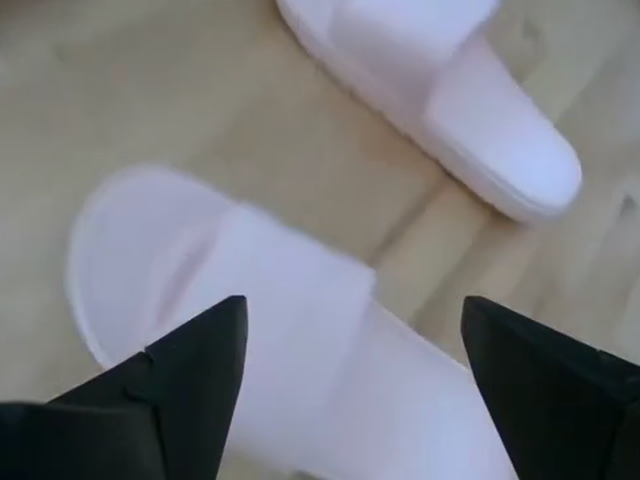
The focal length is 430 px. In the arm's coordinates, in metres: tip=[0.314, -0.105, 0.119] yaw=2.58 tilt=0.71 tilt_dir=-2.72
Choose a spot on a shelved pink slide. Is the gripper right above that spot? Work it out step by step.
Shelved pink slide: pixel (403, 48)
Going straight down, the gripper lands at: (265, 328)
Offset right in the picture ≈ 0.073 m
Offset up in the picture ≈ 0.152 m
Picture right, in the arm's axes = (cos(yaw), sin(yaw)) = (cos(2.58), sin(2.58)) = (-0.846, 0.533)
Picture up, in the arm's axes = (-sin(yaw), cos(yaw)) = (-0.533, -0.846)
Move = offset right * picture right + offset up * picture up = 0.073 * (-0.846, 0.533) + 0.152 * (-0.533, -0.846) = (-0.143, -0.090) m
New position = tip + move = (0.314, -0.105) + (-0.143, -0.090) = (0.171, -0.195) m
Length of the move = sqrt((-0.143)^2 + (-0.090)^2) = 0.169 m
Lined up (within 0.02 m)? 0.169 >= 0.02, so no
